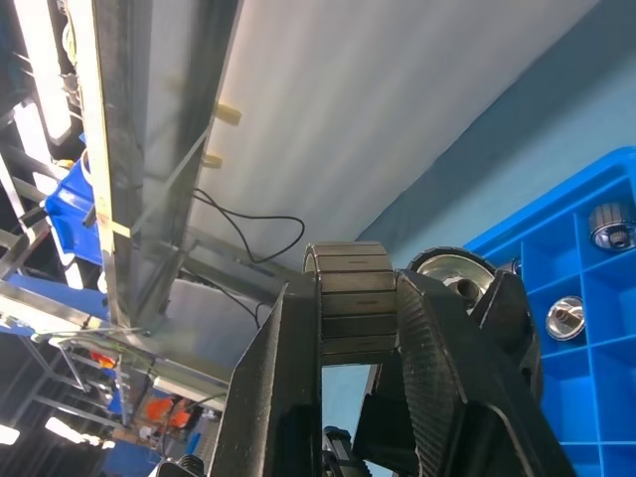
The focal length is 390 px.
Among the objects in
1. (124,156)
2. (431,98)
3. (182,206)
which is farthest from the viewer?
(182,206)

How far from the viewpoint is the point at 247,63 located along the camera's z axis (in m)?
0.687

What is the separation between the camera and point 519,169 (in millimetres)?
487

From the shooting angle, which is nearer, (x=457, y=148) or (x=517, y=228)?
(x=517, y=228)

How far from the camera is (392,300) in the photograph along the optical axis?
0.101m

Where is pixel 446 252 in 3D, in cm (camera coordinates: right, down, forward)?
(4.3, 0.5, 12.6)

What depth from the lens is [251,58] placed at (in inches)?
26.72

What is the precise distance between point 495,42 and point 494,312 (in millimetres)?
585

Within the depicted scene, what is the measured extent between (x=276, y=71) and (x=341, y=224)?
0.390 m

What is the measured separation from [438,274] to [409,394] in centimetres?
5.1

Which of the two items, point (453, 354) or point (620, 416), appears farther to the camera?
point (620, 416)

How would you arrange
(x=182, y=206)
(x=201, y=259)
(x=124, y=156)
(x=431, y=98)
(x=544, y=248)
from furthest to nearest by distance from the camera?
1. (x=201, y=259)
2. (x=182, y=206)
3. (x=431, y=98)
4. (x=124, y=156)
5. (x=544, y=248)

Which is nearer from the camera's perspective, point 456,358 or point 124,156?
point 456,358

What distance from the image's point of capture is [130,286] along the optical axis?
74.1 cm

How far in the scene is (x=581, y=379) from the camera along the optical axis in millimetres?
265

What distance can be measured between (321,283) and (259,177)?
81.4 cm

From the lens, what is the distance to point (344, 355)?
0.105 metres

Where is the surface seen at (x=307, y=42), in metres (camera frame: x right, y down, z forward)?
(-0.010, -0.319, 0.637)

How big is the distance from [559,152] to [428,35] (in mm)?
276

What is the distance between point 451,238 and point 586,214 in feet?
0.862

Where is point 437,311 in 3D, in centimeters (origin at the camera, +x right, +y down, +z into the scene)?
(2.4, 1.5, 7.7)

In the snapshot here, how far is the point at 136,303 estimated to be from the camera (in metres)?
0.832

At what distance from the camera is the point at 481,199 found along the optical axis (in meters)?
0.537
